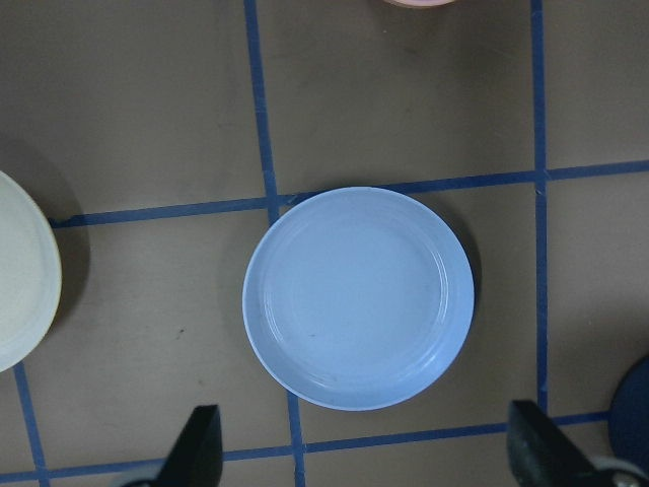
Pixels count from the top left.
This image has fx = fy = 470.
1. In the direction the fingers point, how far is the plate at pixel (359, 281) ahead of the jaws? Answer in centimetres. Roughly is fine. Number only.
27
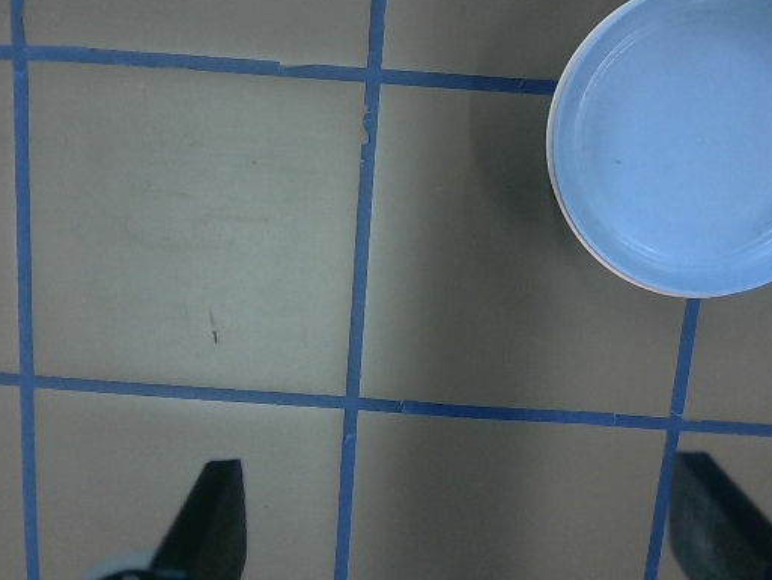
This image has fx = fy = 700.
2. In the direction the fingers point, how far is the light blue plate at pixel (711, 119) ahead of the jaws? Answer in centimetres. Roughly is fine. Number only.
33
